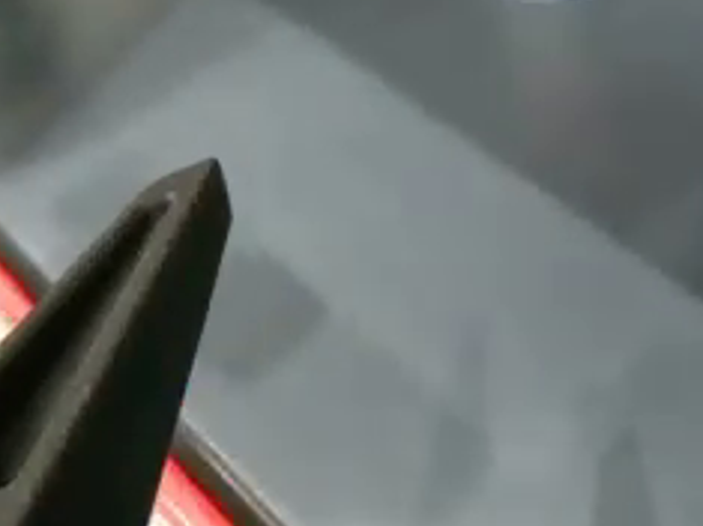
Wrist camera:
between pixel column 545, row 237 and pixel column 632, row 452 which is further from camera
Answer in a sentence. The more distant is pixel column 545, row 237.
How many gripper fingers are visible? Just one
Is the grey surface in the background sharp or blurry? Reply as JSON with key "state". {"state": "blurry"}
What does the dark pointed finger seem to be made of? It seems to be made of black plastic.
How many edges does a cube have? 12 edges
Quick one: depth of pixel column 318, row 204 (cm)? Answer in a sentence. Its depth is about 34.6 centimetres.
